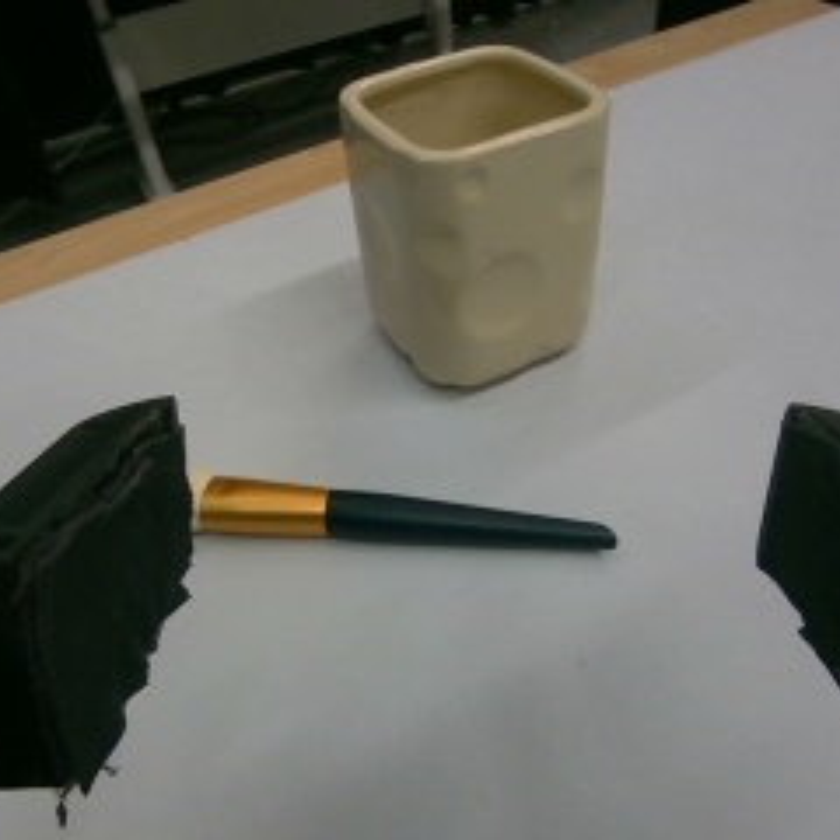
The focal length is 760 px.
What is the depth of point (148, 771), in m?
0.219
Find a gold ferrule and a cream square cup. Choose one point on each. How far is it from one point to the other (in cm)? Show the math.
Gold ferrule: pixel (264, 509), depth ~ 26.9 cm
Cream square cup: pixel (439, 190), depth ~ 25.0 cm
Offset in the image plane ~ 12.3 cm
Depth offset = 26.9 - 25.0 = 1.9 cm
Distance = sqrt(offset in the image plane**2 + depth offset**2) = sqrt(12.3**2 + 1.9**2) = 12.4 cm
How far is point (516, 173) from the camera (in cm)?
25.4
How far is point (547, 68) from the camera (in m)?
0.288
